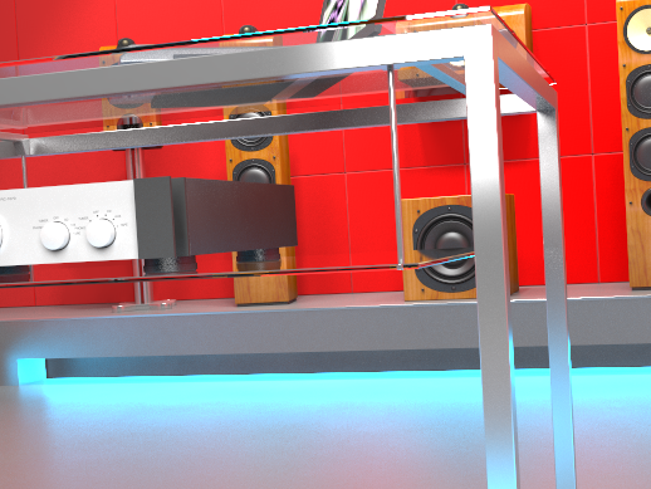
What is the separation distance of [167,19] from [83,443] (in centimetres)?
245

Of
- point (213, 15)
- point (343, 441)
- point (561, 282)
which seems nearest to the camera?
point (561, 282)

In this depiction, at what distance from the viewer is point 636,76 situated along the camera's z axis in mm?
3765

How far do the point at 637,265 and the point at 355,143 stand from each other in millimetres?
1338

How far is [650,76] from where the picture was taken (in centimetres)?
375

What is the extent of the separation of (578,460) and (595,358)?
1481mm

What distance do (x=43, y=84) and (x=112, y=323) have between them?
3.10 m

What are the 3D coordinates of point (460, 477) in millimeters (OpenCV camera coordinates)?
(274, 471, 2247)

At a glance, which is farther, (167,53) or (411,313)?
(411,313)

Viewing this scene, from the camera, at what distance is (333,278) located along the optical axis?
4.65m

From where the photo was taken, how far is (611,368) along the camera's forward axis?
3.71m

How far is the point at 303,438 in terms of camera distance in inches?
109

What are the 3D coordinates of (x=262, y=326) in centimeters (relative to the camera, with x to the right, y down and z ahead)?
(-22, 29, 390)

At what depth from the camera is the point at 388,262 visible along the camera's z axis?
1.04m

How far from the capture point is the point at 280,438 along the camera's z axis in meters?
2.80

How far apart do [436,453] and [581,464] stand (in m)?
0.35

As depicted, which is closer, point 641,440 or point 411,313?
point 641,440

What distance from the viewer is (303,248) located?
4.68 m

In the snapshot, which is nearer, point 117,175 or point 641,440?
point 641,440

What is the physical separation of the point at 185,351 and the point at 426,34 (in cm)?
316

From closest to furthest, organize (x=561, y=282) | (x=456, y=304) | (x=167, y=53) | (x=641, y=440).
(x=167, y=53) → (x=561, y=282) → (x=641, y=440) → (x=456, y=304)

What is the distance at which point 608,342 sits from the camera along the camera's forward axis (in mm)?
3555

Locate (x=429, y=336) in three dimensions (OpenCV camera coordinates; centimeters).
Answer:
(35, 31, 373)
